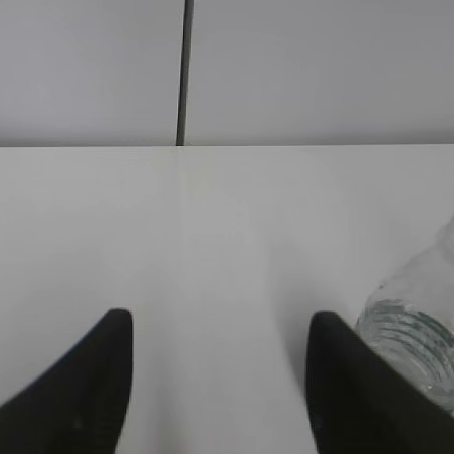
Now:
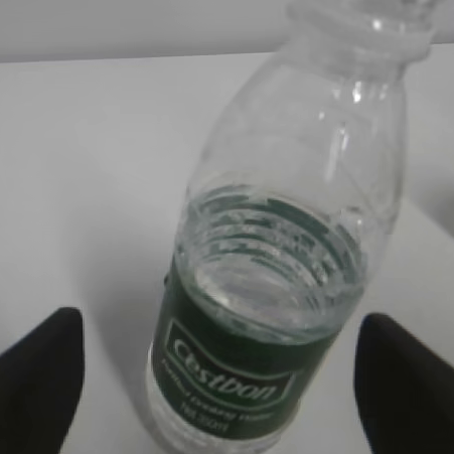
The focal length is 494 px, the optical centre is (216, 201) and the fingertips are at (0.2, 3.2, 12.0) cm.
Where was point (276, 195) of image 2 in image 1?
[425, 312]
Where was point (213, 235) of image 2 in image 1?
[378, 326]
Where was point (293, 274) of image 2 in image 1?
[430, 364]
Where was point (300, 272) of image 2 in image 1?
[435, 364]
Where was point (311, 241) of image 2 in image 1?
[445, 346]
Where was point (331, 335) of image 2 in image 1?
[450, 408]
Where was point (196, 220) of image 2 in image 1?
[368, 317]
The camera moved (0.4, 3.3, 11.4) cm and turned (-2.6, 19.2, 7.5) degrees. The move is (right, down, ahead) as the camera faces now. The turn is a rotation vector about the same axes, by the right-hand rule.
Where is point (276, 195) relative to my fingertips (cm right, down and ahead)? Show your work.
Match in image 1: (425, 312)
Lens distortion: small
With the camera's turn undone = (425, 312) rotated by (2.6, -19.2, -7.5) degrees = (258, 265)
Parallax in y = 265 - 195 = 70 px
Pixels from centre = 265 - 201 = 64 px
Depth = (focal length · move down - pixels from centre · move ahead) / parallax = (494 · 3.3 - 64 · 11.4) / 70 = (1630.2 - 729.6) / 70 = 900.6 / 70 = 12.9 cm
Right of the camera = (x - centre x) · depth / focal length = (276 - 216) · 12.9 / 494 = 1.6 cm
Down from the camera = (y - centre y) · depth / focal length = (195 - 201) · 12.9 / 494 = -0.2 cm
From the fingertips = (right, down, depth) - fingertips = (1.6, -0.2, 12.9) - (0.2, 3.2, 12.0) = (1.4, -3.4, 0.9) cm
Between the fingers? no
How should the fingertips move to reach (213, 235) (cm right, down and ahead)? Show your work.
Match in image 1: (378, 326)
Lens distortion: small
With the camera's turn undone = (378, 326) rotated by (2.6, -19.2, -7.5) degrees = (219, 286)
Parallax in y = 286 - 235 = 51 px
Pixels from centre = 286 - 201 = 85 px
Depth = (focal length · move down - pixels from centre · move ahead) / parallax = (494 · 3.3 - 85 · 11.4) / 51 = (1630.2 - 969) / 51 = 661.2 / 51 = 13.0 cm
Right of the camera = (x - centre x) · depth / focal length = (213 - 216) · 13.0 / 494 = -0.1 cm
Down from the camera = (y - centre y) · depth / focal length = (235 - 201) · 13.0 / 494 = 0.9 cm
From the fingertips = (right, down, depth) - fingertips = (-0.1, 0.9, 13.0) - (0.2, 3.2, 12.0) = (-0.3, -2.3, 1.0) cm
Between the fingers? no
